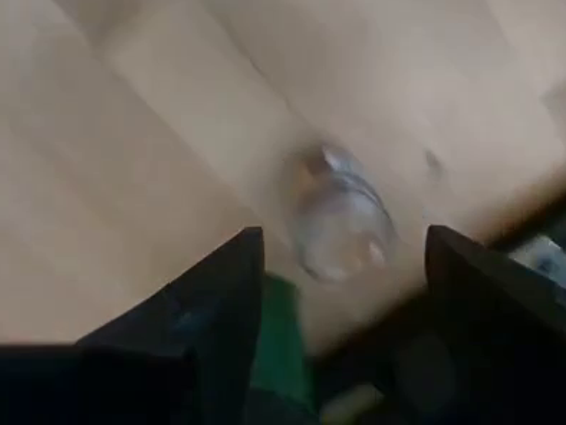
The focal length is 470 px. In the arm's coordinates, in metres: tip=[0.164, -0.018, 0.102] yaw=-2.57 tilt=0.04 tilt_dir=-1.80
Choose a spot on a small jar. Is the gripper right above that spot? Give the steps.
Small jar: at (336, 213)
Going straight down, the gripper lands at: (322, 126)
Gap right in the picture ≈ 0.004 m
Gap up in the picture ≈ -0.024 m
Picture right, in the arm's axes = (cos(yaw), sin(yaw)) = (cos(-2.57), sin(-2.57)) = (-0.841, -0.541)
Picture up, in the arm's axes = (-sin(yaw), cos(yaw)) = (0.541, -0.841)
Move = gap right · picture right + gap up · picture up = 0.004 · (-0.841, -0.541) + (-0.024) · (0.541, -0.841) = (-0.016, 0.018) m
New position = tip + move = (0.164, -0.018) + (-0.016, 0.018) = (0.148, 0.000) m
Distance to move = √((-0.016)² + 0.018²) = 0.024 m
Lined up (within 0.02 m)? 0.024 ≥ 0.02, so no
